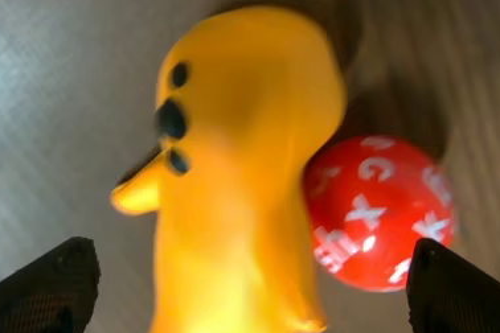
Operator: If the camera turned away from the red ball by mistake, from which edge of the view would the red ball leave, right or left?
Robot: Right.
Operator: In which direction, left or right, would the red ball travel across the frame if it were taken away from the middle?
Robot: Right.
